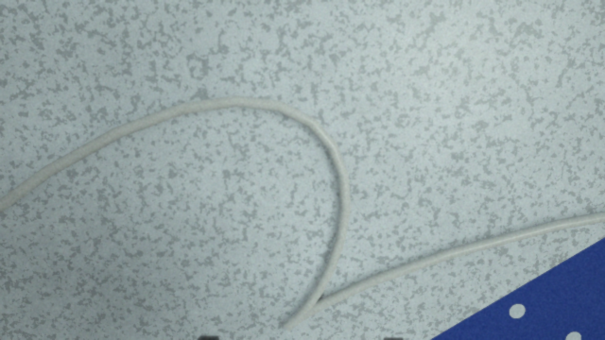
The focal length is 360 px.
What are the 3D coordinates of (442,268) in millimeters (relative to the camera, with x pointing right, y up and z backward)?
(71, -50, -184)

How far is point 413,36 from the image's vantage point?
0.526 ft

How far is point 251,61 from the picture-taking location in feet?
0.526

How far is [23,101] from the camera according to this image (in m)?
0.160

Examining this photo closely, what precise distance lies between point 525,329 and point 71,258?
23.4 cm

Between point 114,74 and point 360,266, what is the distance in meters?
0.145

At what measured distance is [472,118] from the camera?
0.169 m

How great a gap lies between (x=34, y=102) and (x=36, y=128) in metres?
0.012

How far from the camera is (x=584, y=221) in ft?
0.577

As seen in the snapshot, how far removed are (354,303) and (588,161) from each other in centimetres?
13.3

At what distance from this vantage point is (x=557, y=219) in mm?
181

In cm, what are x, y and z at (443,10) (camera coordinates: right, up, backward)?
(6.2, 6.9, -15.9)

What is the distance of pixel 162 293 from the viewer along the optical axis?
18.1 cm

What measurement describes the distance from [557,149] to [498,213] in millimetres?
40

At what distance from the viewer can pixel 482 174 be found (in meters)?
0.174

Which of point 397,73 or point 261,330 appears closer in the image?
point 397,73

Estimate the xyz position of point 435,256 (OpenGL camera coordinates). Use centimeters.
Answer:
(6.5, -4.2, -17.8)

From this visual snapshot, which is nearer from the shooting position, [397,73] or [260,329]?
[397,73]

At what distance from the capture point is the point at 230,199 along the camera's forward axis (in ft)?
0.566

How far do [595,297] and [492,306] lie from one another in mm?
54

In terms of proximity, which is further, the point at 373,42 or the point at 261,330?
the point at 261,330
